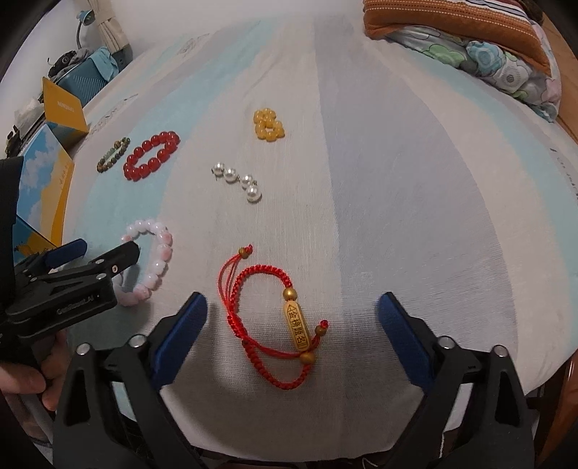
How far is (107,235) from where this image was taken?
0.161m

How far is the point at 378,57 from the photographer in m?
0.364

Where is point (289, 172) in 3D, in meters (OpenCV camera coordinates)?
(-0.005, -0.049, 0.172)

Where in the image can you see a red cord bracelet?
(267, 318)

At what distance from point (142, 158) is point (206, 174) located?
113mm

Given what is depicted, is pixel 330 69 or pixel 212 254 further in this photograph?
pixel 330 69

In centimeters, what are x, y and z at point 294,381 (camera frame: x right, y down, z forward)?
(0.0, 7.8, 10.0)

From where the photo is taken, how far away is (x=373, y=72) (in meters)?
0.295

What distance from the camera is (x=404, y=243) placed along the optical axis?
13.7 cm

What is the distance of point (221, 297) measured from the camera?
128mm

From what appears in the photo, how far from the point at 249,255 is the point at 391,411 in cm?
13.2

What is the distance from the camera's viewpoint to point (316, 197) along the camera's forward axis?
15.8cm

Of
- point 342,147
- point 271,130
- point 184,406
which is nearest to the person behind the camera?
point 184,406

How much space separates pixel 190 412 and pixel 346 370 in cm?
9.9

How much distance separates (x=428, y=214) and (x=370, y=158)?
69mm

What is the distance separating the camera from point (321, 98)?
234 mm

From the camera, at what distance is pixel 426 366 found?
59 mm

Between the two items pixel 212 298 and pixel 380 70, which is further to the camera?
pixel 380 70
